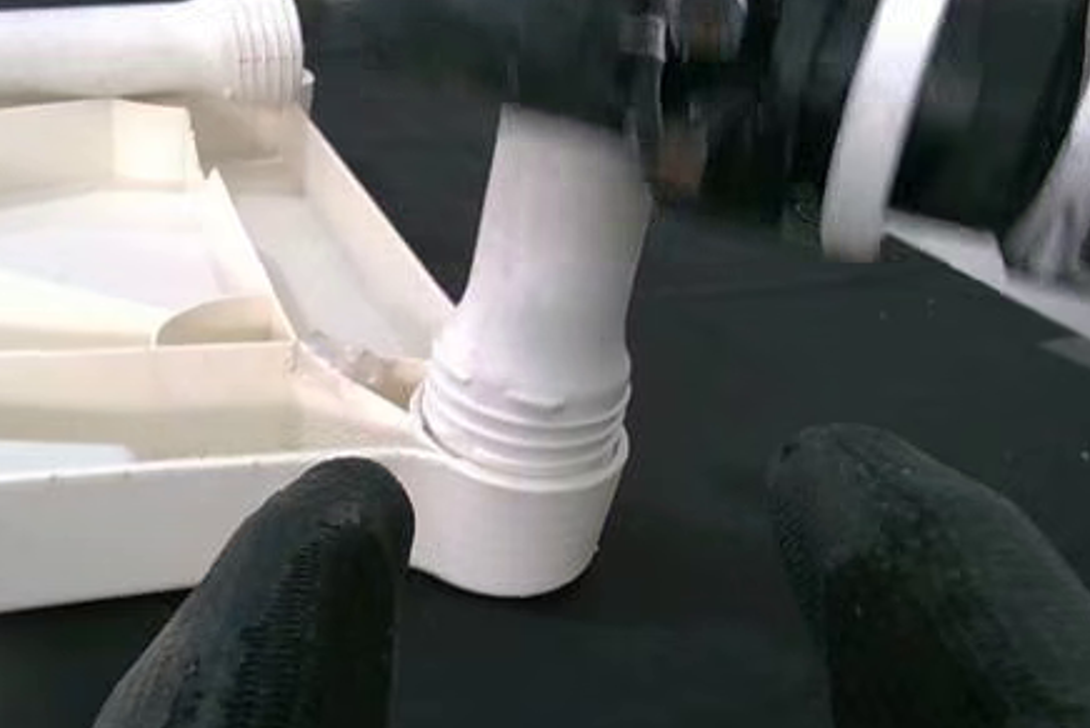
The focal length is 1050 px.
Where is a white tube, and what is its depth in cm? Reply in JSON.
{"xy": [223, 43], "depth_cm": 41.1}
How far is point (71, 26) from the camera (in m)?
0.407
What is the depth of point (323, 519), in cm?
8.2
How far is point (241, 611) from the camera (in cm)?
7.1
